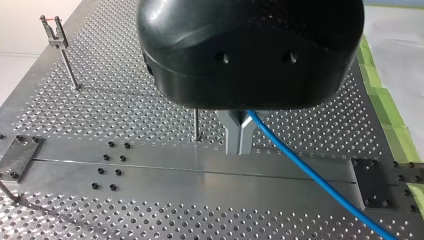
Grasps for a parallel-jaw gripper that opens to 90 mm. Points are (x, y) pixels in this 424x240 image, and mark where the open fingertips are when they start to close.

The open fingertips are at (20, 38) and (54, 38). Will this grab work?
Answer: No

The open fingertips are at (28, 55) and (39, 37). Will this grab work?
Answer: No

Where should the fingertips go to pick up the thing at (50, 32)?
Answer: [[38, 31], [71, 31]]

